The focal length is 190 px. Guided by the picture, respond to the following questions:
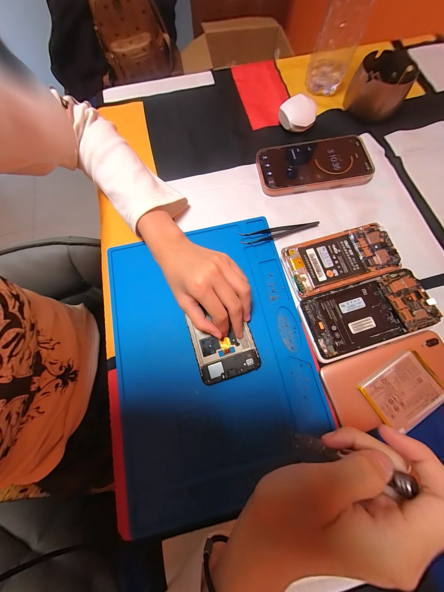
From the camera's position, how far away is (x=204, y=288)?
7.24 inches

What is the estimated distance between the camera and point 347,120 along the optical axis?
1.097 feet

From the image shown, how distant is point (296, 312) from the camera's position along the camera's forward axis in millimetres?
246

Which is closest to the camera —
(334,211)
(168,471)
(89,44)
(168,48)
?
(168,471)

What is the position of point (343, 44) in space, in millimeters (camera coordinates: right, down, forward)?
(193, -400, 309)

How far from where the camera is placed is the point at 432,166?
30.5 centimetres

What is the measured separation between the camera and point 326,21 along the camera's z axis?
28.0 cm

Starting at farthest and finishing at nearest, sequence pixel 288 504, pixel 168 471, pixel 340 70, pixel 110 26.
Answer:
1. pixel 110 26
2. pixel 340 70
3. pixel 168 471
4. pixel 288 504

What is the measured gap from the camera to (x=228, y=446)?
206 mm

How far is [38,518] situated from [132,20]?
1.376 metres

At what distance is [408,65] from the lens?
0.949 feet

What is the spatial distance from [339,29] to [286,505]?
0.547 m

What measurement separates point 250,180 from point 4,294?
34.7 centimetres

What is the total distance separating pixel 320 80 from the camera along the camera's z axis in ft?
1.145

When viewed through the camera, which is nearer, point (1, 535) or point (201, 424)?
point (201, 424)

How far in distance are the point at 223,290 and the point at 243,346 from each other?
0.266 feet

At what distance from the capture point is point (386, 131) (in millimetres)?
317

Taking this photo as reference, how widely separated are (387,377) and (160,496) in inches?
10.74

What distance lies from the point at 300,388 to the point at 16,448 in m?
0.381

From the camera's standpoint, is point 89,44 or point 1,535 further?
point 89,44

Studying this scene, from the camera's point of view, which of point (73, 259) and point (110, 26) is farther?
point (110, 26)

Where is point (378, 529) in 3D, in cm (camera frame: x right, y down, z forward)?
(7.9, 11.8, 9.8)

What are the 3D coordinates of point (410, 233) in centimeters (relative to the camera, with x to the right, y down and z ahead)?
(25.6, -8.5, 26.3)
